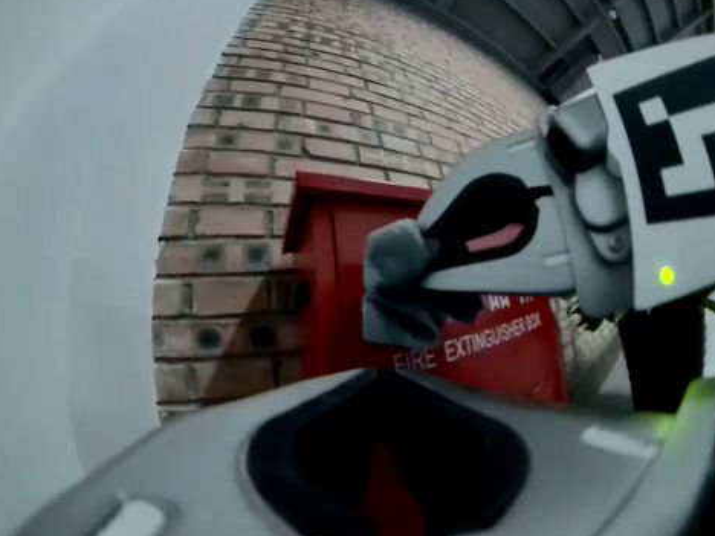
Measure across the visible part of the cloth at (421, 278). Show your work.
Actual size ~ 7.1 cm
Edge pixels: (421, 232), (421, 347)
Size in the image = 347 - 232 = 115 px
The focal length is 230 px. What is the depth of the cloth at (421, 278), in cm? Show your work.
Distance from the camera = focal length * actual size / size in the image = 230 * 7.1 / 115 = 14.2 cm
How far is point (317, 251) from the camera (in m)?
0.17
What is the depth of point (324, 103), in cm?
50.2
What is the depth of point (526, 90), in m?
1.66
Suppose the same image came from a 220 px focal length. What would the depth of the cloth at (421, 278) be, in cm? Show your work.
Distance from the camera = focal length * actual size / size in the image = 220 * 7.1 / 115 = 13.6 cm
